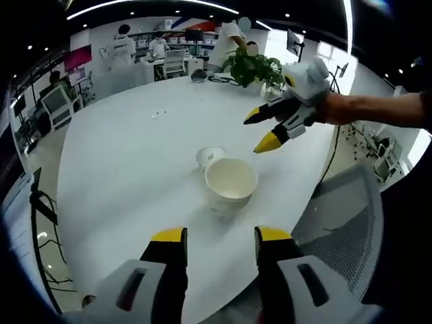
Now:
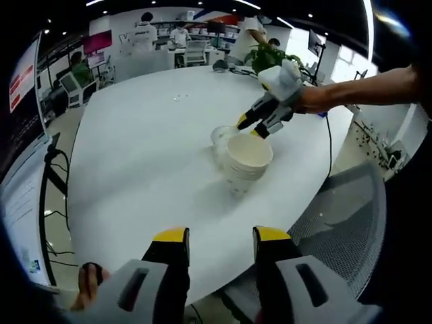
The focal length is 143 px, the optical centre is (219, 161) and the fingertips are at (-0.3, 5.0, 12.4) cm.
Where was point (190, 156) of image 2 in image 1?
[177, 180]
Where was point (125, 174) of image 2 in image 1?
[112, 204]
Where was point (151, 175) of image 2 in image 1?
[138, 203]
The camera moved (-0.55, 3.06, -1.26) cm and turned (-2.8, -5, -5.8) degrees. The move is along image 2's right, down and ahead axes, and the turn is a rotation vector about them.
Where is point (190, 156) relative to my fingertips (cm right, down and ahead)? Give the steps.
Match in image 1: (177, 180)
Lens distortion: small
Without the rotation = (177, 180) rotated by (2.8, 5, 5.8) degrees = (189, 169)
Shift in y = 169 − 156 = 13 px
Pixels from centre = 169 − 161 = 8 px
Depth = (focal length × move down − pixels from centre × move ahead) ÷ shift = (143 × 3.06 − 8 × (-1.26)) ÷ 13 = (437.58 − (-10.08)) ÷ 13 = 447.66 ÷ 13 = 34.4 cm
Right of the camera = (x − centre x) × depth ÷ focal length = (190 − 219) × 34.4 ÷ 143 = -7.0 cm
Down from the camera = (y − centre y) × depth ÷ focal length = (156 − 161) × 34.4 ÷ 143 = -1.2 cm
Offset = (right, down, depth) − fingertips = (-7.0, -1.2, 34.4) − (-0.3, 5.0, 12.4) = (-6.7, -6.2, 22.0) cm
Would the fingertips close on that exact spot? no
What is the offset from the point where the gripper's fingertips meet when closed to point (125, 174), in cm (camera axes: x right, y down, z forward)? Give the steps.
Match in image 1: (112, 204)
Lens distortion: too large to triangulate
Depth ≈ 28.2 cm
Right of the camera ≈ -21.8 cm
Down from the camera ≈ 3.0 cm
Offset = (right, down, depth) − fingertips = (-21.8, 3.0, 28.2) − (-0.3, 5.0, 12.4) = (-21.5, -2.0, 15.8) cm
Would the fingertips close on that exact spot? no
